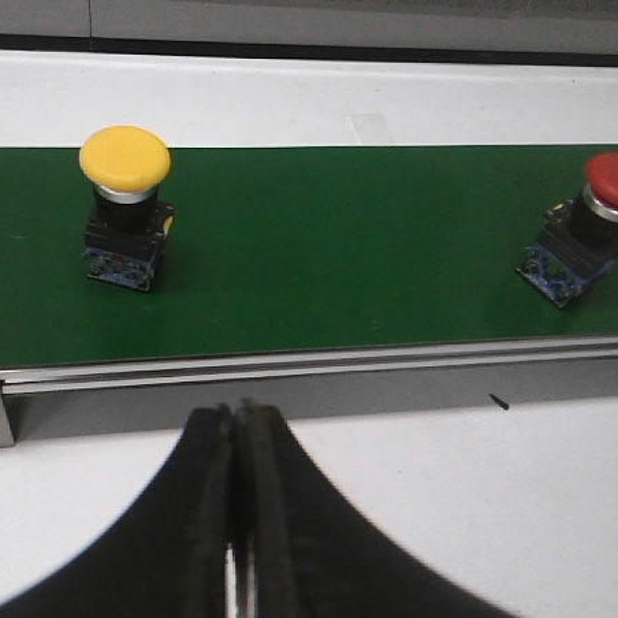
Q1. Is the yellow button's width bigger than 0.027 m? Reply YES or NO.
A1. YES.

